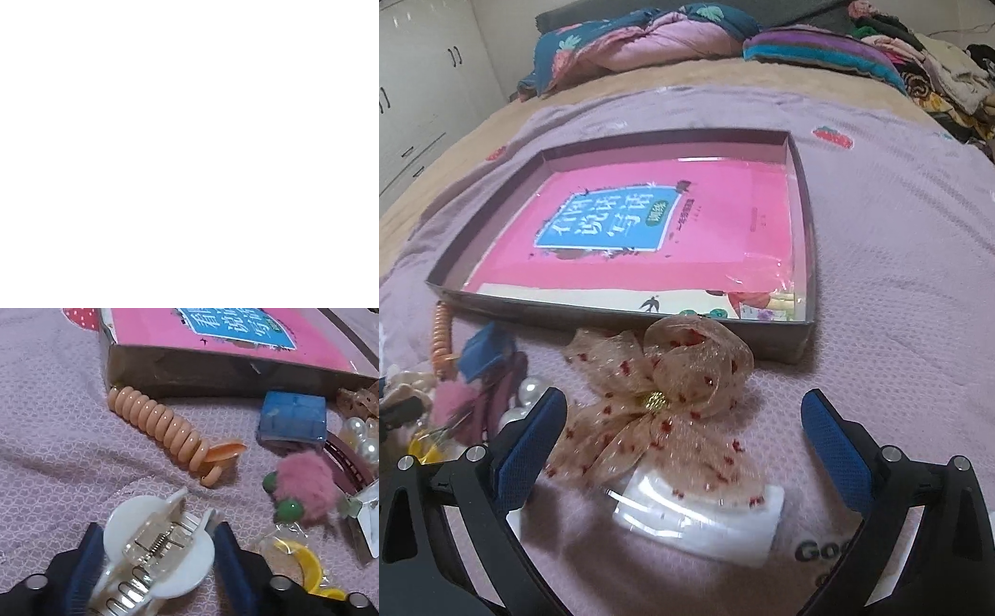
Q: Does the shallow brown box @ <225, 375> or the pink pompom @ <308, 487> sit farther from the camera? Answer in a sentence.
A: The shallow brown box is deeper.
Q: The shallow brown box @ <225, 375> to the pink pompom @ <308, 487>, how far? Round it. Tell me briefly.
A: Around 3 in, point to point.
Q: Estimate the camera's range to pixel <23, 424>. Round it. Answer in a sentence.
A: It's about 5 in away.
